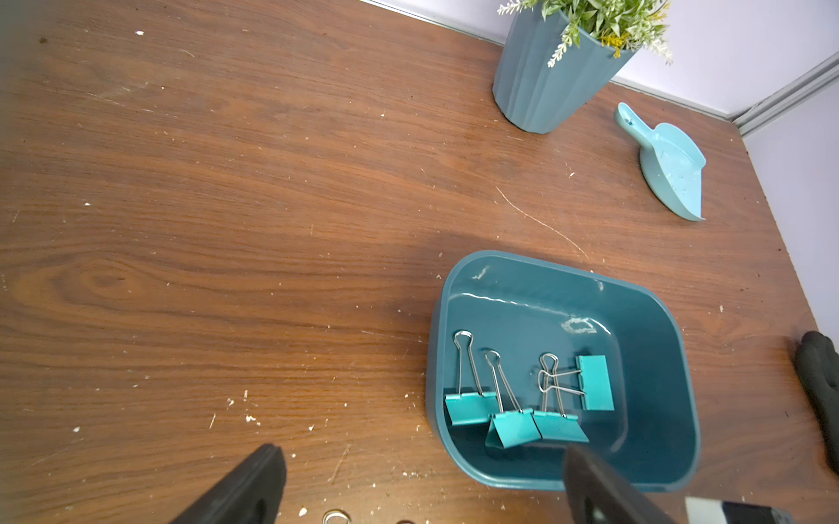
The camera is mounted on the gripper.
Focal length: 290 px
> If grasping right here misses the teal-green binder clip at column 557, row 426, was the gripper too far to the left or right in the camera view?
A. left
B. right
A. left
> Is the strip of image to the left of the teal-green binder clip at column 557, row 426 narrower than the strip to its right?
A. no
B. yes
A. no
